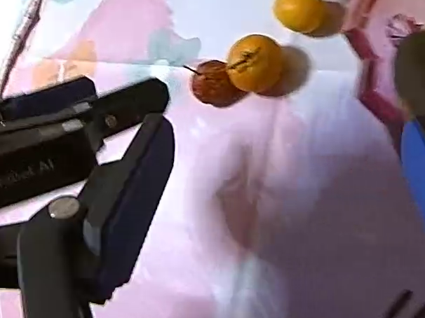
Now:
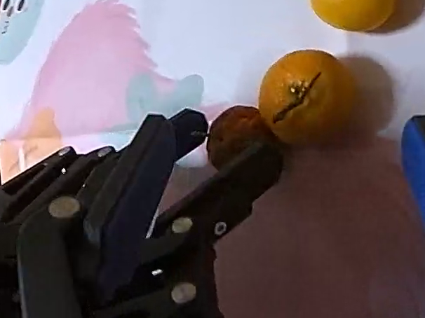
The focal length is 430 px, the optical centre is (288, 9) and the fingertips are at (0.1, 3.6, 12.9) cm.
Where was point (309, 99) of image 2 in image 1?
[252, 61]
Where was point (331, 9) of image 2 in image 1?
[282, 15]
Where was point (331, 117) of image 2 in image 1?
[264, 75]
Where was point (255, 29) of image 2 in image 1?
[240, 18]
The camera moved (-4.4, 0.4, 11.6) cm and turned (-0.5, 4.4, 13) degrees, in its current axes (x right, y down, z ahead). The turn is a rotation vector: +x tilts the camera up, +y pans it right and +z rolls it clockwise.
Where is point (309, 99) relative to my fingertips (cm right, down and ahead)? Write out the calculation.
Same point in image 1: (252, 61)
Lens distortion: small
Corrected for the turn = (252, 61) rotated by (0.5, -4.4, -13) degrees = (231, 68)
Disparity in x = 231 - 309 = -78 px
Pixels from centre = 231 - 288 = -57 px
Depth = (focal length · move right - pixels from centre · move ahead) / disparity = (430 · (-4.4) - (-57) · 11.6) / (-78) = (-1892 - (-661.2)) / (-78) = -1230.8 / (-78) = 15.8 cm
Right of the camera = (x - centre x) · depth / focal length = (309 - 288) · 15.8 / 430 = 0.8 cm
Down from the camera = (y - centre y) · depth / focal length = (99 - 9) · 15.8 / 430 = 3.3 cm
From the fingertips = (right, down, depth) - fingertips = (0.8, 3.3, 15.8) - (0.1, 3.6, 12.9) = (0.7, -0.3, 2.9) cm
Between the fingers? no
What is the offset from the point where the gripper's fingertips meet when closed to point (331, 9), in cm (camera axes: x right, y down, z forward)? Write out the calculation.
Same point in image 1: (282, 15)
Lens distortion: small
Corrected for the turn = (282, 15) rotated by (0.5, -4.4, -13) degrees = (250, 16)
Disparity in x = 250 - 331 = -81 px
Pixels from centre = 250 - 288 = -38 px
Depth = (focal length · move right - pixels from centre · move ahead) / disparity = (430 · (-4.4) - (-38) · 11.6) / (-81) = (-1892 - (-440.8)) / (-81) = -1451.2 / (-81) = 17.9 cm
Right of the camera = (x - centre x) · depth / focal length = (331 - 288) · 17.9 / 430 = 1.8 cm
Down from the camera = (y - centre y) · depth / focal length = (9 - 9) · 17.9 / 430 = 0.0 cm
From the fingertips = (right, down, depth) - fingertips = (1.8, 0.0, 17.9) - (0.1, 3.6, 12.9) = (1.7, -3.6, 5.0) cm
Between the fingers? no
